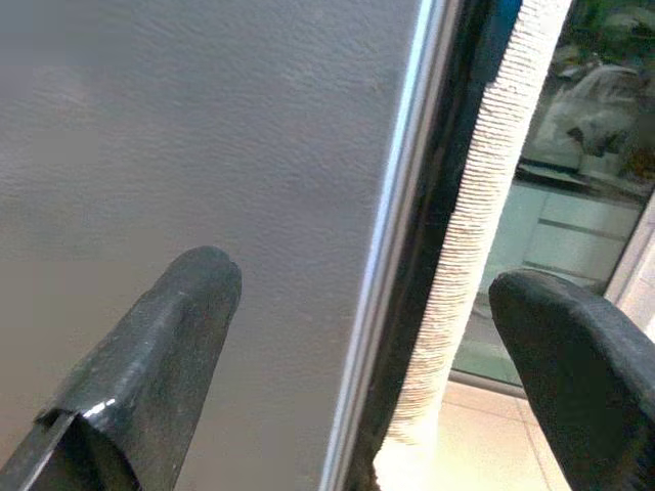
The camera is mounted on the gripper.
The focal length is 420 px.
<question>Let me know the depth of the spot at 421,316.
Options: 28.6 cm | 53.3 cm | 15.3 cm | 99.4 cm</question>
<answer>15.3 cm</answer>
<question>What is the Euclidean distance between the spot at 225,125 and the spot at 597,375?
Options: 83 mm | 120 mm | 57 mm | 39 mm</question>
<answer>120 mm</answer>
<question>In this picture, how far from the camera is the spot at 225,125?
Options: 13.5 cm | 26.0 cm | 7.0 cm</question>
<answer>13.5 cm</answer>
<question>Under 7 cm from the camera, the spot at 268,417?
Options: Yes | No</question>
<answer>No</answer>
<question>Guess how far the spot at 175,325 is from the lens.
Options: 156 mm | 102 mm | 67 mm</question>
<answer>67 mm</answer>
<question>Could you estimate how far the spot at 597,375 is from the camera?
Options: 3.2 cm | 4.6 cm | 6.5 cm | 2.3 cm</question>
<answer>6.5 cm</answer>
